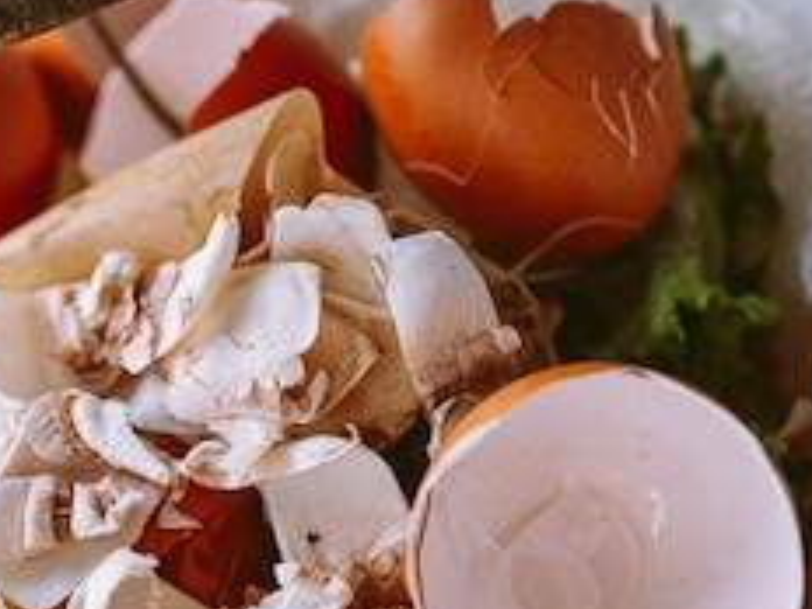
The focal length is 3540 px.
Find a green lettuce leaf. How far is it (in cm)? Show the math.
Position in the image: (694, 260)
Endpoints: (673, 372), (722, 57)
Span in pixels = √((722 − 673)² + (372 − 57)²) = 319 px
Physical span ≈ 4.2 cm
Depth = focal length × physical span / span in pixels = 3540 × 4.2 / 319 = 46.6 cm
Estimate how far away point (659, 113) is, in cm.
45.4
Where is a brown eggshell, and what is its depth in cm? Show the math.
Position in the image: (530, 117)
Endpoints: (362, 47), (673, 176)
Span in pixels = √((673 − 362)² + (176 − 47)²) = 337 px
Physical span ≈ 4.3 cm
Depth = focal length × physical span / span in pixels = 3540 × 4.3 / 337 = 45.2 cm
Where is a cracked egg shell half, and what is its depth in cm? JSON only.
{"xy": [607, 561], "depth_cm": 40.3}
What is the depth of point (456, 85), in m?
0.456
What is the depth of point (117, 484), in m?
0.416
